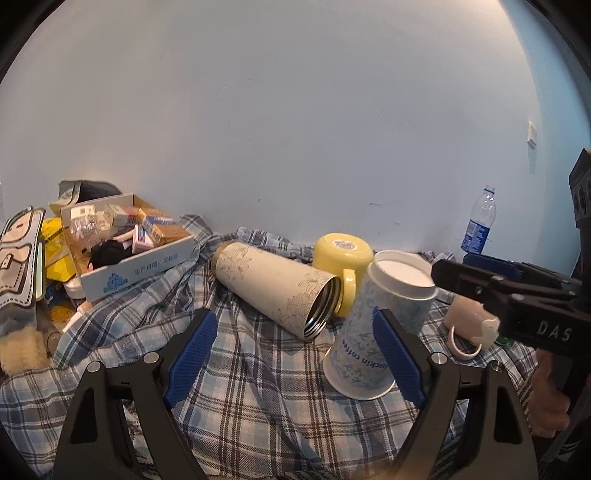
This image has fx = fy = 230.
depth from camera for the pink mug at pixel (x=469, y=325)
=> 23.6 cm.
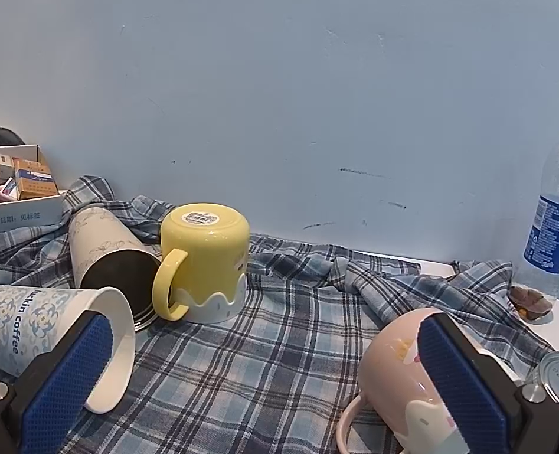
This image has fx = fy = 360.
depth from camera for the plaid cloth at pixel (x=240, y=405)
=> 23.7 cm.
